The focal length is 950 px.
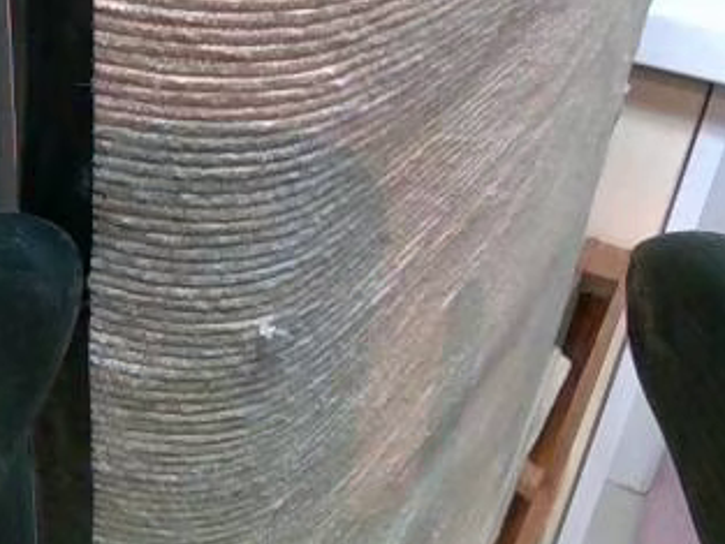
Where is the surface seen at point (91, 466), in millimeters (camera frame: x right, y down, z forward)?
(-32, 23, 109)

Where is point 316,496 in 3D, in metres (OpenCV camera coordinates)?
(-0.007, 0.034, 0.145)

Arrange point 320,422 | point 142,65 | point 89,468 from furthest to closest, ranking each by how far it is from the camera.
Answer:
point 320,422
point 89,468
point 142,65

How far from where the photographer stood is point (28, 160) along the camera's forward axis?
0.310ft

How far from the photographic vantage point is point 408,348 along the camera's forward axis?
0.15 metres

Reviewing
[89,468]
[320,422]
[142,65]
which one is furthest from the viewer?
[320,422]

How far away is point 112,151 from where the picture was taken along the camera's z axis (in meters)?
0.09

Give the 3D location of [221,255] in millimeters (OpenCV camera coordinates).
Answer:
(-16, -2, 102)

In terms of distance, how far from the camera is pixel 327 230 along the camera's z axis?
4.36 inches

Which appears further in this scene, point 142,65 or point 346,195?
point 346,195

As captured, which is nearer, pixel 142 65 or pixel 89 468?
pixel 142 65

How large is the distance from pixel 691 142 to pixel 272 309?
546 mm

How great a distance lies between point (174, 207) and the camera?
9.7 cm

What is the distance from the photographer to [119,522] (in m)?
0.12

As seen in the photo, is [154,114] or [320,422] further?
[320,422]

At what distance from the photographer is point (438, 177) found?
13.4 cm

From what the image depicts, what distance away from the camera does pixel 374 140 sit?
0.358 ft

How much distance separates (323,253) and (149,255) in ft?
0.07

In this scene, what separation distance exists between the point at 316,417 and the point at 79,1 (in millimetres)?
70

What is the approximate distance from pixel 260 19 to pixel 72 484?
0.201ft

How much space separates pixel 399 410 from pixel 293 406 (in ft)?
0.14

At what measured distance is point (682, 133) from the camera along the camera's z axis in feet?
1.98

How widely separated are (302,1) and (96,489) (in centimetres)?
6.3
